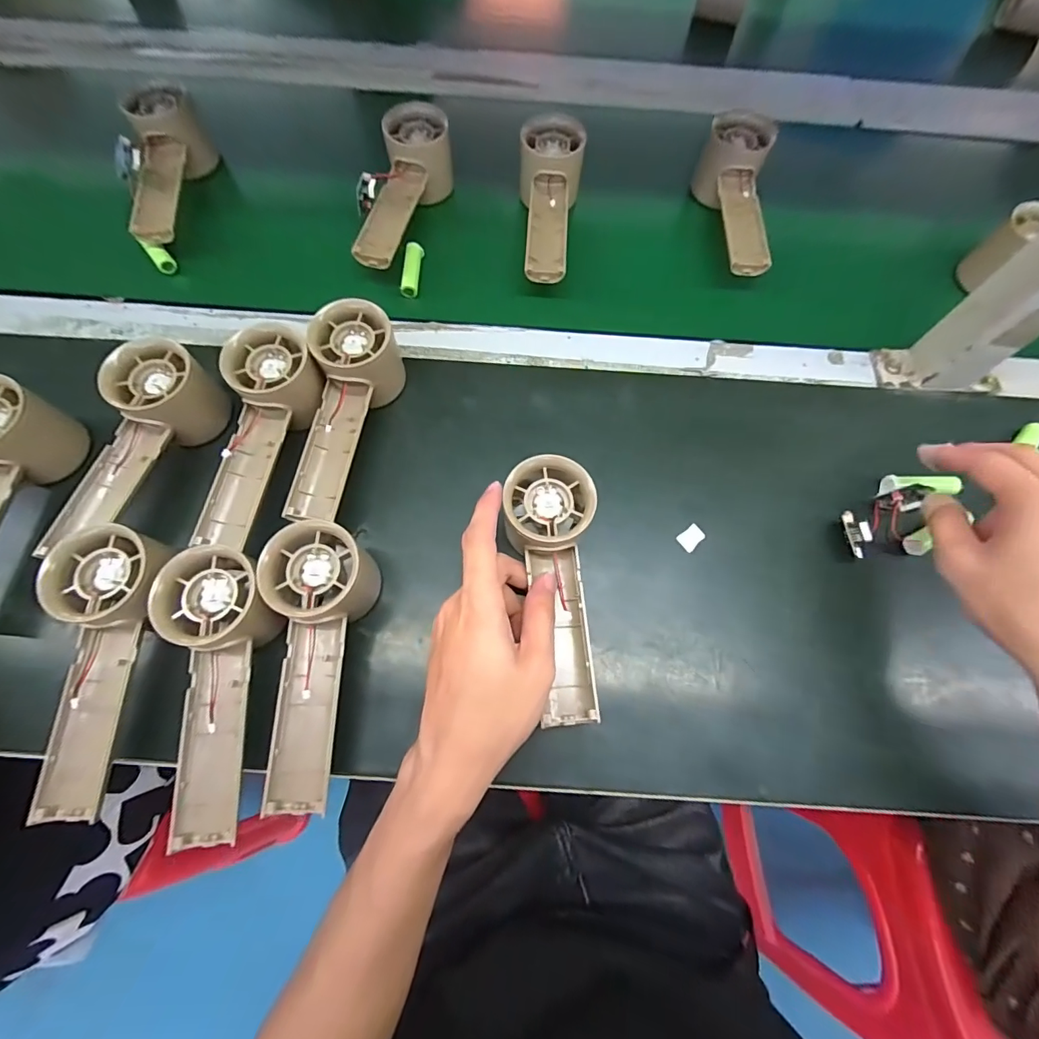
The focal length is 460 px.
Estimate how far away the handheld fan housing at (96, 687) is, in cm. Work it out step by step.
Endpoints: (116, 523), (31, 825)
Physical size ≈ 18.0 cm
Size in pixels = √((116 - 31)² + (825 - 523)²) = 314 px
Depth = focal length × physical size / size in pixels = 460 × 18.0 / 314 = 26.4 cm
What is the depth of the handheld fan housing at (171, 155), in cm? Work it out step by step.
Endpoints: (157, 84), (166, 245)
Physical size ≈ 14.4 cm
Size in pixels = √((166 - 157)² + (245 - 84)²) = 161 px
Depth = focal length × physical size / size in pixels = 460 × 14.4 / 161 = 41.1 cm
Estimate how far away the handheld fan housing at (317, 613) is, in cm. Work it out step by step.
Endpoints: (316, 519), (321, 814)
Physical size ≈ 17.5 cm
Size in pixels = √((321 - 316)² + (814 - 519)²) = 295 px
Depth = focal length × physical size / size in pixels = 460 × 17.5 / 295 = 27.3 cm
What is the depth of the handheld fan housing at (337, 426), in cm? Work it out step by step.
Endpoints: (364, 299), (334, 521)
Physical size ≈ 15.8 cm
Size in pixels = √((364 - 334)² + (521 - 299)²) = 224 px
Depth = focal length × physical size / size in pixels = 460 × 15.8 / 224 = 32.4 cm
